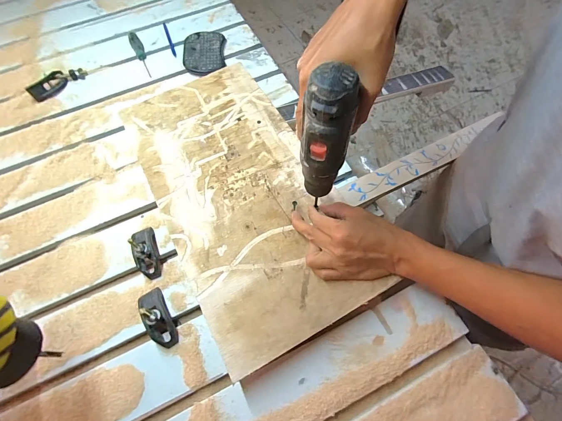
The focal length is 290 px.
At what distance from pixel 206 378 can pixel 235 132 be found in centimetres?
38.9

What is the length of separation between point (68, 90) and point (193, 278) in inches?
21.98

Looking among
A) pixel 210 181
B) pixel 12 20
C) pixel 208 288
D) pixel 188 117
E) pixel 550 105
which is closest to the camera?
pixel 550 105

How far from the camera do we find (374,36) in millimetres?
262

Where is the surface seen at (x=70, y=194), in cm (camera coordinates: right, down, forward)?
(-38.3, -3.0, 53.7)

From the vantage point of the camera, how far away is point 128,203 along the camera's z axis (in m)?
0.528

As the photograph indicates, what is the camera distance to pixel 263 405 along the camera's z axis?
38.8cm

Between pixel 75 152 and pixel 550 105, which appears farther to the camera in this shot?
pixel 75 152

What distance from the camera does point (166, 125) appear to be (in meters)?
0.538

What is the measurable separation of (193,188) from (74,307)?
0.255m

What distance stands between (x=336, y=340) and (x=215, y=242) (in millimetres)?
225

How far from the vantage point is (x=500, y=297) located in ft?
1.042

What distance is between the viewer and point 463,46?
1825 millimetres

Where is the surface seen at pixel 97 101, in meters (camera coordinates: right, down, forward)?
(-0.403, -0.238, 0.646)

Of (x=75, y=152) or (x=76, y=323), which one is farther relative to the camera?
(x=75, y=152)

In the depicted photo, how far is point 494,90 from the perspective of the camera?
1.651 meters

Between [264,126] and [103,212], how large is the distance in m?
0.326

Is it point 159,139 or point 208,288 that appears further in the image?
point 159,139

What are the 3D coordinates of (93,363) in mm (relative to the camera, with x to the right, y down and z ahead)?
(-273, 223, 430)

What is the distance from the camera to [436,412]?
377mm

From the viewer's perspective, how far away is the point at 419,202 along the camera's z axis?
69.7 cm

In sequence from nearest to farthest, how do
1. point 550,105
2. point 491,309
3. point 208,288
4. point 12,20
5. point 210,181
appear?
point 550,105, point 491,309, point 208,288, point 210,181, point 12,20

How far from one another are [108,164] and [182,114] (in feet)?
0.573
